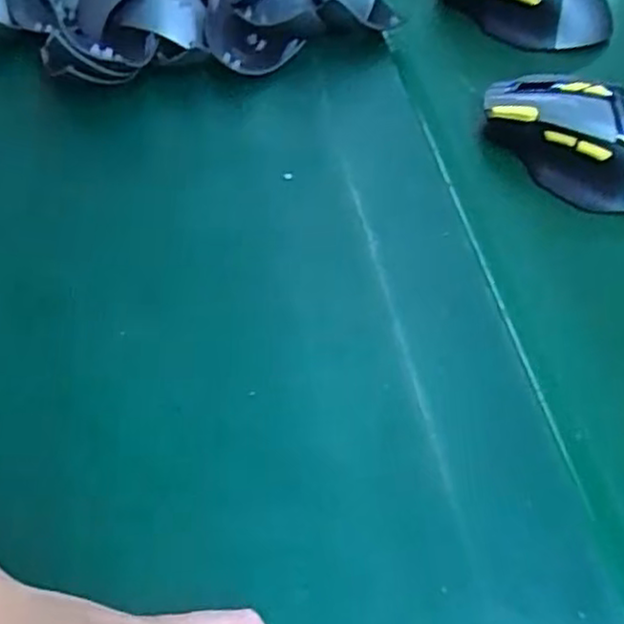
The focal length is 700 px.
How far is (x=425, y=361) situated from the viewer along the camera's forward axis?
1.044 ft

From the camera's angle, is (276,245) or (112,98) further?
(112,98)

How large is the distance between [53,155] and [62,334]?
0.443 ft

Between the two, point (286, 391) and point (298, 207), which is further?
point (298, 207)

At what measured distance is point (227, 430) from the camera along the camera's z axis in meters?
0.300

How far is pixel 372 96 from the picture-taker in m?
0.415

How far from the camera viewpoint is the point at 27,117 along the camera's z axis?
0.421 meters

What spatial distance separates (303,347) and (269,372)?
0.79 inches

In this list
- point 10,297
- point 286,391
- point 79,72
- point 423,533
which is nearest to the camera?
point 423,533

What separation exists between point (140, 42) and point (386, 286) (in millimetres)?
225

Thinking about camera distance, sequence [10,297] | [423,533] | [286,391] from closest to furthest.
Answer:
[423,533], [286,391], [10,297]

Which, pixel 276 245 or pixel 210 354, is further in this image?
pixel 276 245

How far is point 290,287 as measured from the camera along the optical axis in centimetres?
34.4

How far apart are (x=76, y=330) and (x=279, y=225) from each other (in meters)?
0.115

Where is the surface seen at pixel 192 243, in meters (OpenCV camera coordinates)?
(-0.062, -0.036, 0.360)

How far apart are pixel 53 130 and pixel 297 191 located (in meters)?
0.158

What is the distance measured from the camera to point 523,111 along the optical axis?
38.2 centimetres

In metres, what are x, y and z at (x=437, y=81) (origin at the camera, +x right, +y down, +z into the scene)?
(0.078, -0.144, 0.441)

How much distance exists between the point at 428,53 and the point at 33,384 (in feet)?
1.052

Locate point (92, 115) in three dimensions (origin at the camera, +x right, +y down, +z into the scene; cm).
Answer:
(-13.3, -11.9, 41.8)

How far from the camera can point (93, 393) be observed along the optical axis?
305 mm

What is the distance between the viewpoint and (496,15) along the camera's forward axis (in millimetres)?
470

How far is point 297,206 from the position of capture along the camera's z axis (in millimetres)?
373
